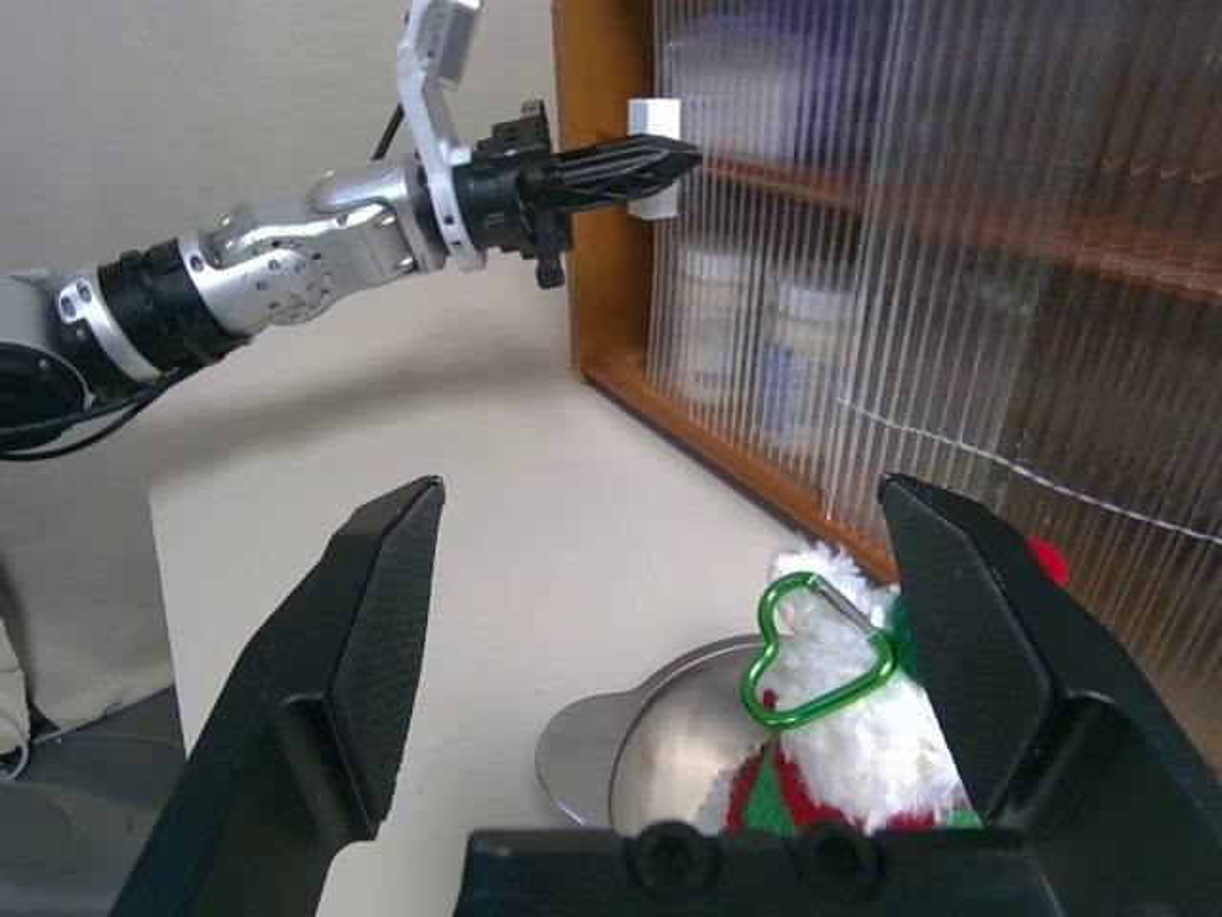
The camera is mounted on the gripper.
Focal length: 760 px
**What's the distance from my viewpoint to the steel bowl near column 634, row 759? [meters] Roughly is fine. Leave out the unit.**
0.25

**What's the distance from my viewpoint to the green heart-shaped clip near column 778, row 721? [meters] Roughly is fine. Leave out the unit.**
0.20

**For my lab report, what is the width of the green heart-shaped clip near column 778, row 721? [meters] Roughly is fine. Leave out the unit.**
0.04

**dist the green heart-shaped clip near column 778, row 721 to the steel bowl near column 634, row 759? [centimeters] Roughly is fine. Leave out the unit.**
7

